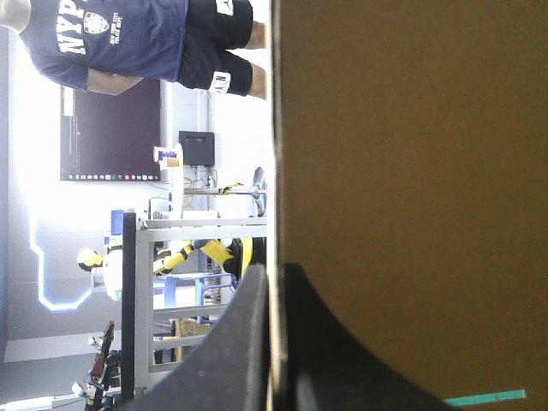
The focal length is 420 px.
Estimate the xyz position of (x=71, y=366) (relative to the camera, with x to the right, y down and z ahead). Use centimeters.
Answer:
(-246.9, 227.0, 531.4)

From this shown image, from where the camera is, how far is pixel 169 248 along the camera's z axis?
10.672ft

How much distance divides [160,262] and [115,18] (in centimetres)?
196.6

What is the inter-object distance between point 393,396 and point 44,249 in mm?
6255

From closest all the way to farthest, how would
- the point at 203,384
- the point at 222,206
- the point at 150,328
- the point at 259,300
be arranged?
the point at 203,384 → the point at 259,300 → the point at 150,328 → the point at 222,206

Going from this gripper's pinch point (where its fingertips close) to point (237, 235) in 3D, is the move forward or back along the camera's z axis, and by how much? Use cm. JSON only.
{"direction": "forward", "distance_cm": 168.0}

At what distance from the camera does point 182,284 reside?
188.97 inches

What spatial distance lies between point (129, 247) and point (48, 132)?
15.043ft

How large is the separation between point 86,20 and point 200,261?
4.022 metres

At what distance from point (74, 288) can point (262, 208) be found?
349.2cm

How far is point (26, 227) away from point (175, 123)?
231.5 centimetres

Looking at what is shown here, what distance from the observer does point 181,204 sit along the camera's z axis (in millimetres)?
3333

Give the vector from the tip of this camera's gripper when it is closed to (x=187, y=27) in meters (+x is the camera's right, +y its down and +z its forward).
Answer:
(-0.352, -0.698, 1.691)

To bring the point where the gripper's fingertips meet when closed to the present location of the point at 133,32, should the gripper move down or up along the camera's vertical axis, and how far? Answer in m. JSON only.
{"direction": "up", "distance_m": 0.654}

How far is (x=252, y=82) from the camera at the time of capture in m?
1.938

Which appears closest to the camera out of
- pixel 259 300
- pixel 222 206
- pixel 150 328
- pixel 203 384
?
pixel 203 384

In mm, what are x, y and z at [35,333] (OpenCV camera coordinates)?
(-3051, 1941, 5561)

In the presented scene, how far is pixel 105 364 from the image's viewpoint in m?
1.874

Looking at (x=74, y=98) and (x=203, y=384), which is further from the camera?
(x=74, y=98)

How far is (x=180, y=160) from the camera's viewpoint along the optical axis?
10.815ft

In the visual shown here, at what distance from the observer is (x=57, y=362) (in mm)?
5406

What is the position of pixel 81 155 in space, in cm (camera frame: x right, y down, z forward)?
(-245.8, -37.8, 555.8)

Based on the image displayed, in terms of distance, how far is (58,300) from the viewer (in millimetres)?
5614

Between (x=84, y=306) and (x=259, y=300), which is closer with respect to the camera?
(x=259, y=300)

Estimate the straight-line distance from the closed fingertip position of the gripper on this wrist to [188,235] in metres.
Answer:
1.636

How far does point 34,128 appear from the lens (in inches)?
212.47
